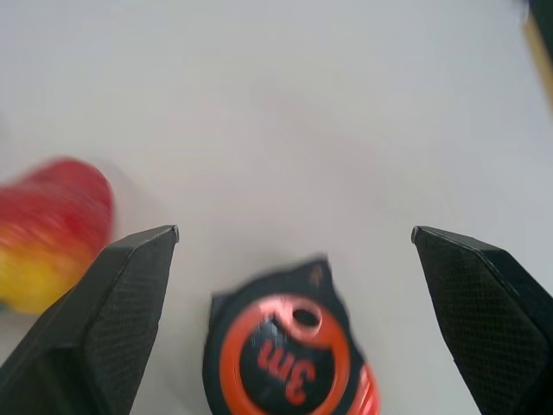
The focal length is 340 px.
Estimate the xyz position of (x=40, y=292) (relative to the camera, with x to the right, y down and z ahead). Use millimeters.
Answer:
(-79, 29, 116)

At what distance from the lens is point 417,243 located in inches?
4.02

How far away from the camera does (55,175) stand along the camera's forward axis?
0.469ft

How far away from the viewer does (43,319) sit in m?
0.06

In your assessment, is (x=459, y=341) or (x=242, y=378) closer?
(x=459, y=341)

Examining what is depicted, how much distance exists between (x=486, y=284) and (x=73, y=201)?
139mm

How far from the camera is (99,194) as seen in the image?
14.9 cm

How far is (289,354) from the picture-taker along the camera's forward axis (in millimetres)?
120

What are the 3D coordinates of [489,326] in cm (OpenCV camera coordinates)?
(4.4, 2.4, 6.8)

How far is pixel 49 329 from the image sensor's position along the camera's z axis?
0.06 m

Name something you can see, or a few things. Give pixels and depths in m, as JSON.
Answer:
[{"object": "small red-and-yellow fruit", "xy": [47, 234], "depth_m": 0.118}, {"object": "orange-and-black tape measure", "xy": [289, 350], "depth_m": 0.120}]

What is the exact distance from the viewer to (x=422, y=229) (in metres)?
0.10

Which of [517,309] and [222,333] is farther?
[222,333]

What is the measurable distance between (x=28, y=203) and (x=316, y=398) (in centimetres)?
12.3

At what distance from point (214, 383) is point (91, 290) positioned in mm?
71

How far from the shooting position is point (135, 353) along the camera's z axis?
7.1cm
